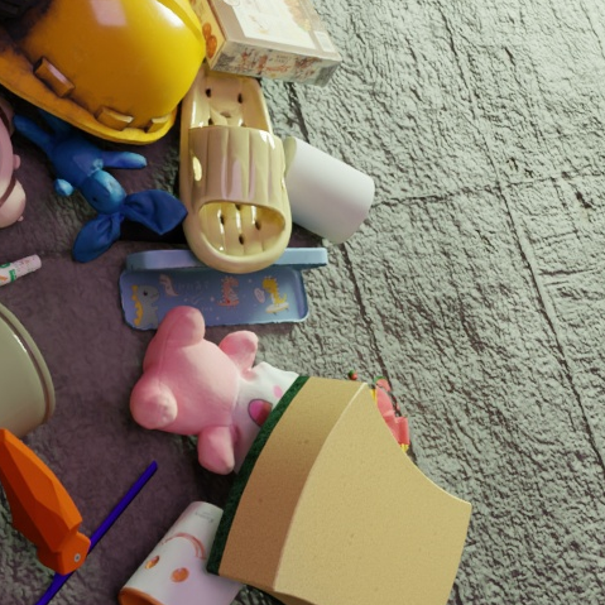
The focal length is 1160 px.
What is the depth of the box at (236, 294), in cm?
113.3
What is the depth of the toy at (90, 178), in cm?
108.3
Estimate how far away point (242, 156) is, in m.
1.085
